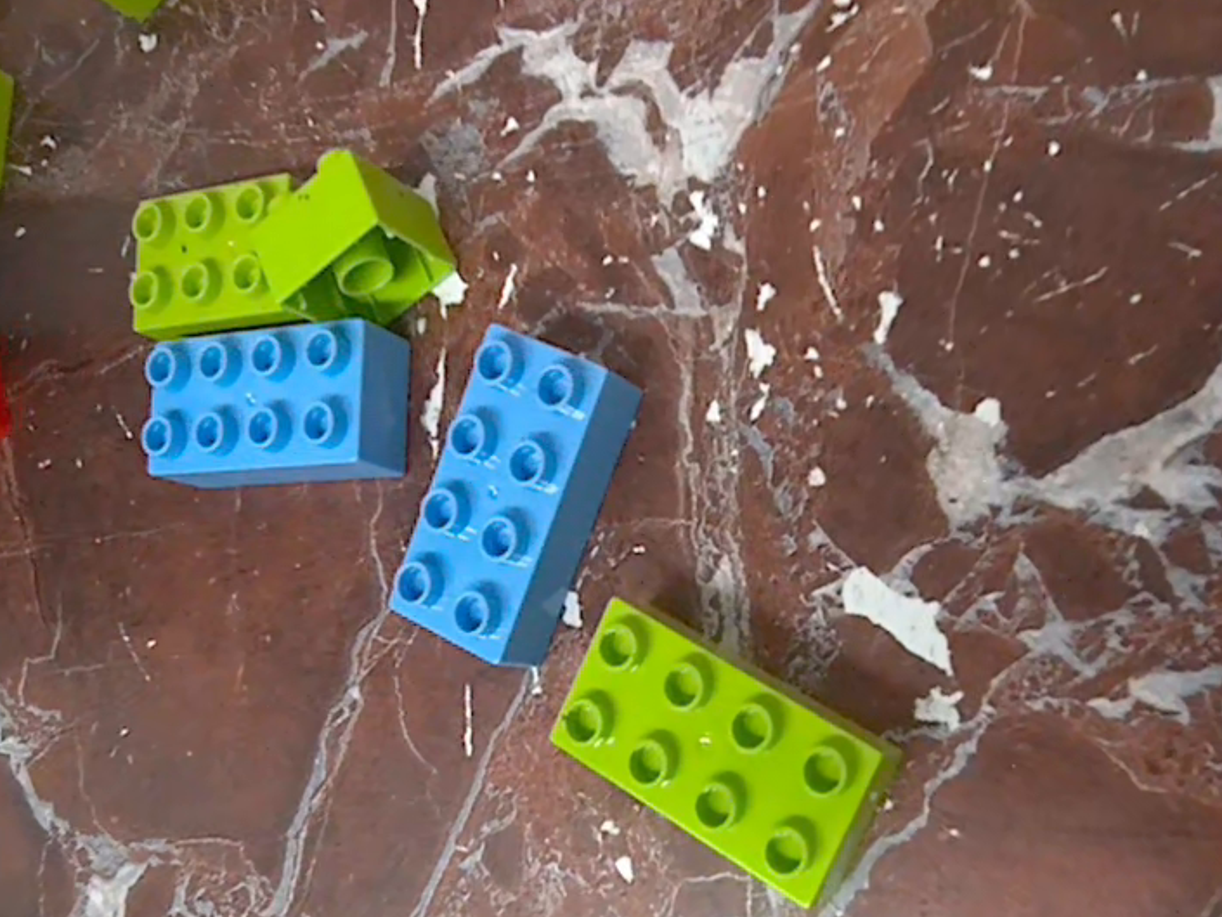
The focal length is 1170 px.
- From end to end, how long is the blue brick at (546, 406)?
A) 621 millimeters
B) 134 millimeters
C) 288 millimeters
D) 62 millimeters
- D
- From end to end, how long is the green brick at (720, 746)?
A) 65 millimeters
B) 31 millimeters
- A
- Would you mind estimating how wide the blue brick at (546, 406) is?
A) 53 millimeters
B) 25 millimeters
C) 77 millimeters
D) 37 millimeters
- D
